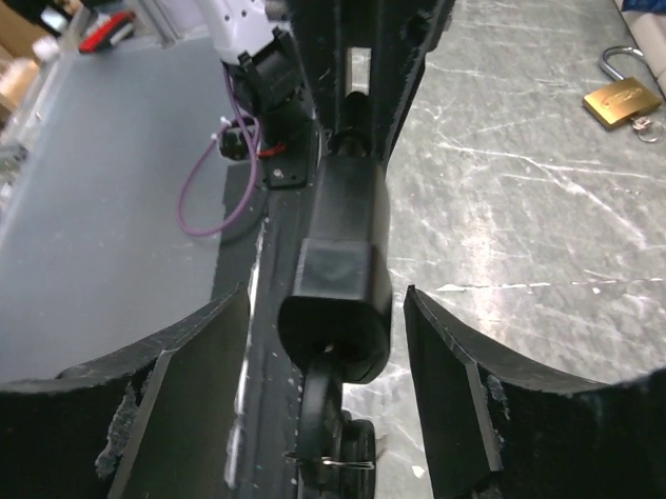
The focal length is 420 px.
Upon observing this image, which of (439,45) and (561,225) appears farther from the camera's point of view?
(439,45)

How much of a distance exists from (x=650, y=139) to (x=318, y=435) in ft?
1.772

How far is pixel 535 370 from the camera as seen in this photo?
77 mm

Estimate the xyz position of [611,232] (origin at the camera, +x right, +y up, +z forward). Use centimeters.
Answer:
(29.1, 1.8, 42.4)

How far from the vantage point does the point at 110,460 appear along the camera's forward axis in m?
0.064

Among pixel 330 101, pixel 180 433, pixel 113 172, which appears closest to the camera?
pixel 180 433

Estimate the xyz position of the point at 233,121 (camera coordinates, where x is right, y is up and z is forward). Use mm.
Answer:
(-148, 190, 615)

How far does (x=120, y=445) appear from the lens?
2.57 inches

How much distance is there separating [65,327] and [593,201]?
639 millimetres

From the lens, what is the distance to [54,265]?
0.569 metres

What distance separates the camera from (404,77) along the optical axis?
13.6 centimetres

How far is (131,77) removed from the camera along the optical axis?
0.734 m

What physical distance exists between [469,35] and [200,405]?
0.658 metres

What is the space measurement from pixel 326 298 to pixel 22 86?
229.8 cm

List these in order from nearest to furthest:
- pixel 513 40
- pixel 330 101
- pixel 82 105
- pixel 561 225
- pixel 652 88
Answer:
pixel 330 101 → pixel 561 225 → pixel 652 88 → pixel 513 40 → pixel 82 105

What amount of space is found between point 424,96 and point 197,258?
0.372 meters

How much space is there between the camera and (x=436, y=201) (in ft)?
1.596

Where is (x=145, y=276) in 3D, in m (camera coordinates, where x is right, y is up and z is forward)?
(-0.236, -0.034, 0.525)

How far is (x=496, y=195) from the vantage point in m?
0.473

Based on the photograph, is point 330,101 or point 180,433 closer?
point 180,433

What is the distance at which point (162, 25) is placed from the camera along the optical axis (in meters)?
0.738

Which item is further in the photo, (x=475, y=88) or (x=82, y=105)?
(x=82, y=105)

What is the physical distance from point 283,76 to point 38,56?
2.226 feet
